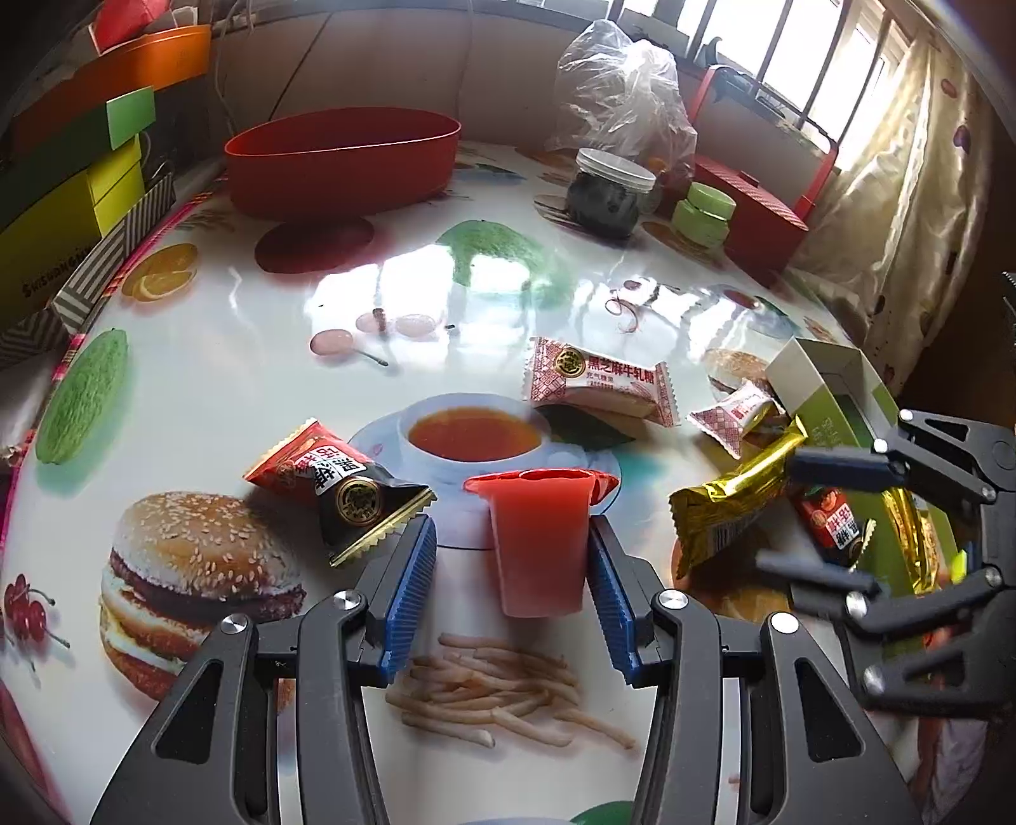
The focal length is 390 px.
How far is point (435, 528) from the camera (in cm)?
12.2
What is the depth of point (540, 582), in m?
0.104
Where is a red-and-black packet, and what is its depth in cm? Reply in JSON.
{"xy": [337, 483], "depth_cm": 10.5}
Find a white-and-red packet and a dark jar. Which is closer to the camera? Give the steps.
White-and-red packet: at (601, 381), depth ~ 16.3 cm
Dark jar: at (607, 197), depth ~ 27.6 cm
Compare the depths: 16.3 < 27.6
Closer: white-and-red packet
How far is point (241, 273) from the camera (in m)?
0.185
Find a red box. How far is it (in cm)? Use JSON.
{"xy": [756, 216], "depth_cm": 33.6}
